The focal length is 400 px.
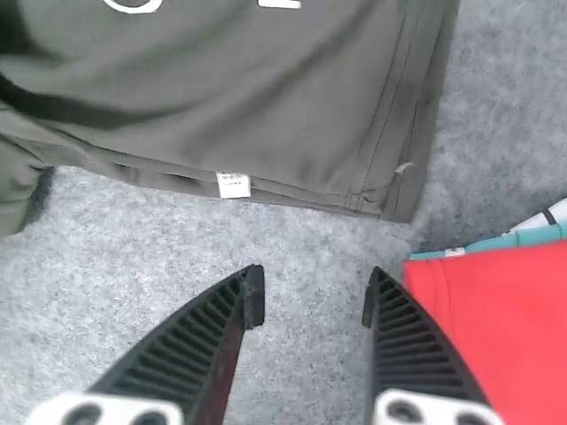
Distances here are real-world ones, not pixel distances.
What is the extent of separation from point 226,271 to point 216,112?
0.296 feet

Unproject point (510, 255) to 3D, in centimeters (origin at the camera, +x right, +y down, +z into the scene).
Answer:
(10.0, 1.9, 18.4)

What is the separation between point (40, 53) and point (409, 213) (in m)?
0.205

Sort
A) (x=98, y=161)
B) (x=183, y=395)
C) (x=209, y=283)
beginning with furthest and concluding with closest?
(x=209, y=283), (x=98, y=161), (x=183, y=395)

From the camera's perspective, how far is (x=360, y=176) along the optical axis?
217 mm

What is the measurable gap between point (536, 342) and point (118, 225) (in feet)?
0.725

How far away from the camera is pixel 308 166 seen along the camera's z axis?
215mm

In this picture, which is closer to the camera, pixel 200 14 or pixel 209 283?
pixel 200 14

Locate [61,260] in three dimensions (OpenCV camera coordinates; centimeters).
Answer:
(-13.2, 2.7, 22.9)

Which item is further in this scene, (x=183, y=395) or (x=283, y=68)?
(x=283, y=68)

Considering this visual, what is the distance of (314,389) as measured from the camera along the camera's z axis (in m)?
0.258

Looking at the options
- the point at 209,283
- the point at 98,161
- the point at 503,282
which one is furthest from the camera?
the point at 209,283

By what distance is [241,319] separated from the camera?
0.117m

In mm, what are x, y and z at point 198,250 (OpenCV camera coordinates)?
(-54, 21, 229)

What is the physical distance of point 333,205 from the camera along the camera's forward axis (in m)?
0.222

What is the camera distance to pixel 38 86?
0.196 metres

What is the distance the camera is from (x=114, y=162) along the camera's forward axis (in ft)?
0.683

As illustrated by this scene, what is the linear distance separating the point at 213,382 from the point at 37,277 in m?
0.194

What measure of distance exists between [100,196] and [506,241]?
218 millimetres

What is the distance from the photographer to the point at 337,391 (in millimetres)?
260

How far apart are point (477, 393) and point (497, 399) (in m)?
0.136

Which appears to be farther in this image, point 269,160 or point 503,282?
point 269,160

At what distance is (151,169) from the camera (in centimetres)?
21.1
